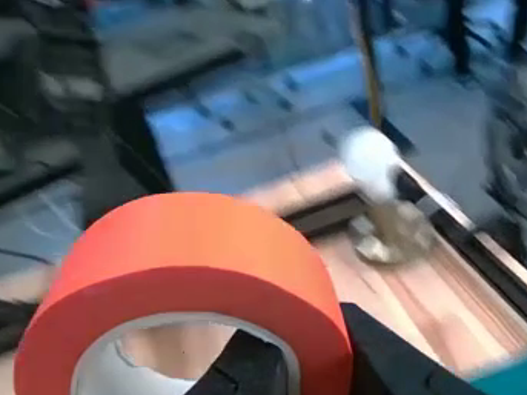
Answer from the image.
(1) The white bulb, length end to end? (in inches) A rough figure will do. Format: JSON
Solution: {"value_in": 3}
(2) Which of the orange tape roll or the white bulb is the shorter distance from the camera? Format: JSON
Solution: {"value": "orange tape roll"}
(3) Tell me if the white bulb would slide into a 4 in opening without touching the sides. Format: JSON
Solution: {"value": true}
